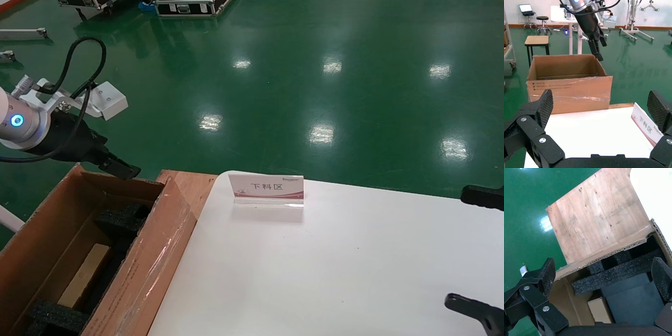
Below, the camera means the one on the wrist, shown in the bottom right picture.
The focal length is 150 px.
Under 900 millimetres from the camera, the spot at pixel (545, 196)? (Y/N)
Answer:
N
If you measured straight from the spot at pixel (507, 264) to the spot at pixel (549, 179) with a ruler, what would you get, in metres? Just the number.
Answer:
0.936
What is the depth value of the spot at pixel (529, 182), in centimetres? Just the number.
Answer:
134.0
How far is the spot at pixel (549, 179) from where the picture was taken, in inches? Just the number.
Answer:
50.0
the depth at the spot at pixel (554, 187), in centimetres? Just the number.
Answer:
126.7
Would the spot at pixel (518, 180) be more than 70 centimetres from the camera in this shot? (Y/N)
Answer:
Y
